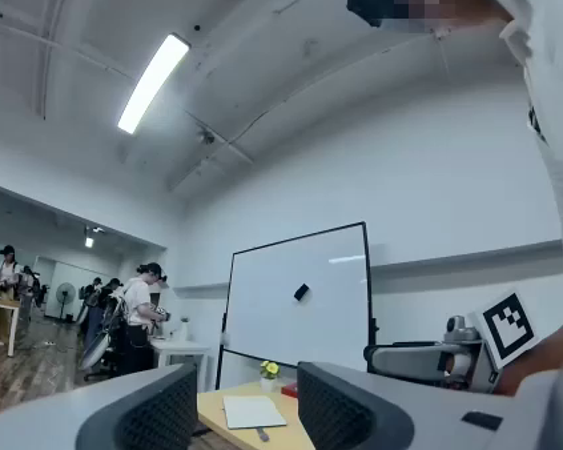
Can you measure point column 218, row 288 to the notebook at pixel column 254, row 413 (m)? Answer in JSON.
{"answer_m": 1.94}
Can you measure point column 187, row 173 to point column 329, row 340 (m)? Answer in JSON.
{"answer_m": 3.07}
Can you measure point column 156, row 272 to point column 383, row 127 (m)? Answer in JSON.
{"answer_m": 2.82}
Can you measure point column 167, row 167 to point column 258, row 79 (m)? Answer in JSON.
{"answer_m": 2.13}
